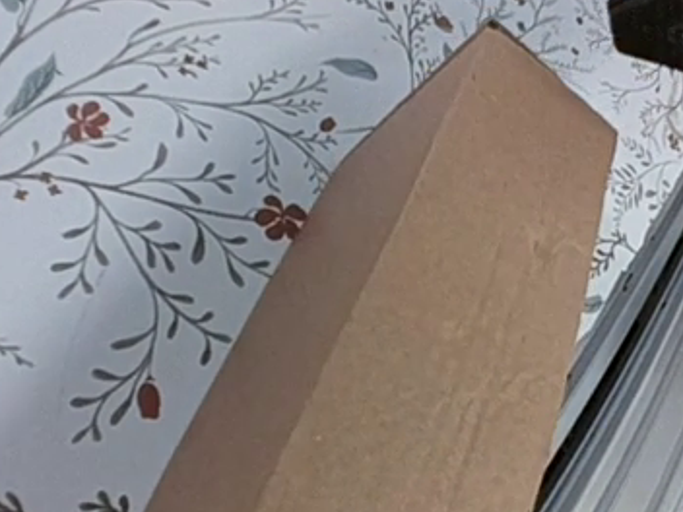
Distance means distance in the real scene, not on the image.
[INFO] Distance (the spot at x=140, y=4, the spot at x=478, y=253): 167 mm
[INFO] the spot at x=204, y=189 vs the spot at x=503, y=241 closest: The spot at x=503, y=241
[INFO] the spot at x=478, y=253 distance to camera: 138 mm
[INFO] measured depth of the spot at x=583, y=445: 267 mm
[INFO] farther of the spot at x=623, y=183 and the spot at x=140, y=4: The spot at x=623, y=183
